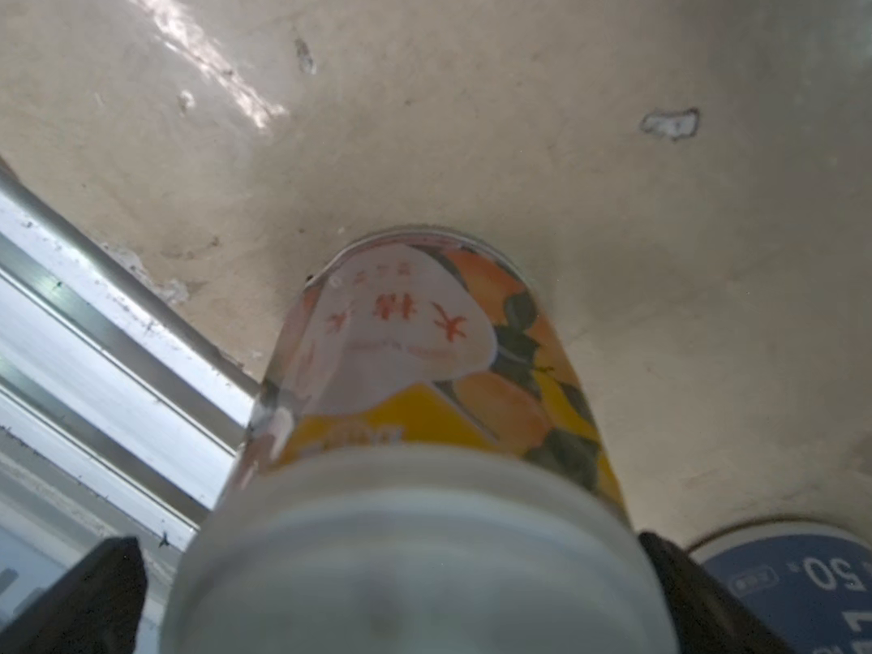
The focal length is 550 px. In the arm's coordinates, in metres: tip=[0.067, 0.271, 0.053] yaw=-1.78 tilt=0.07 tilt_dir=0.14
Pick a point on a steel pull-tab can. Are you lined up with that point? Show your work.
Steel pull-tab can: at (420, 599)
Spot straight below the gripper: (395, 396)
Error right in the image ≈ 0.004 m
Error up in the image ≈ 0.028 m, ignoring height (the point only appears below the landing spot because of the viewpoint)
Image right, in the arm's axes = (cos(yaw), sin(yaw)) = (cos(-1.78), sin(-1.78)) = (-0.208, -0.978)
Image up, in the arm's axes = (-sin(yaw), cos(yaw)) = (0.978, -0.208)
Move = error right × image right + error up × image up = 0.004 × (-0.208, -0.978) + 0.028 × (0.978, -0.208) = (0.027, -0.010) m
Goal = tip + move = (0.067, 0.271) + (0.027, -0.010) = (0.094, 0.261) m
Length of the move = √(0.027² + (-0.010)²) = 0.029 m
Lined up (within 0.02 m)? 0.029 ≥ 0.02, so no
